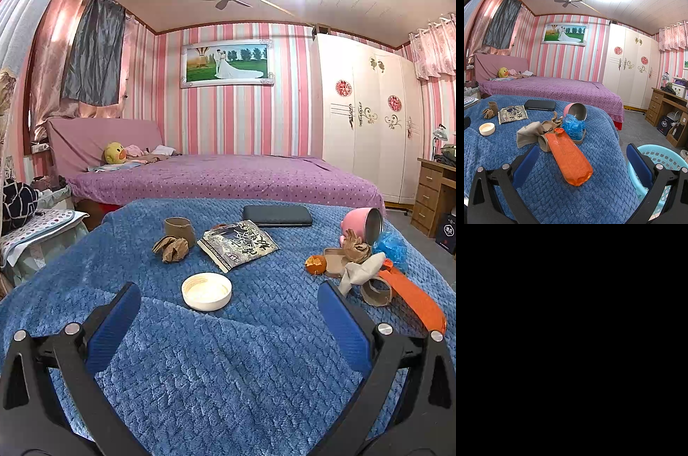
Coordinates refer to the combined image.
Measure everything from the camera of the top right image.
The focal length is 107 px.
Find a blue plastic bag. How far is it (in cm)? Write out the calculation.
Position in the image: (573, 126)
Edges: (563, 122), (584, 133)
Span in pixels = √((584 - 563)² + (133 - 122)²) = 24 px
Physical span ≈ 6.5 cm
Depth = focal length × physical span / span in pixels = 107 × 6.5 / 24 = 29.0 cm
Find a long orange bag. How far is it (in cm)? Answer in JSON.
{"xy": [568, 156], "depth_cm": 20.7}
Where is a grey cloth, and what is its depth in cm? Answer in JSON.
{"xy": [530, 133], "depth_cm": 21.1}
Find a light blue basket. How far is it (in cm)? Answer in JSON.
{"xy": [664, 155], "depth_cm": 28.2}
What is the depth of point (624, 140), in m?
1.23
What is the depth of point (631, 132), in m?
1.45
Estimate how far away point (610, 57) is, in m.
2.16
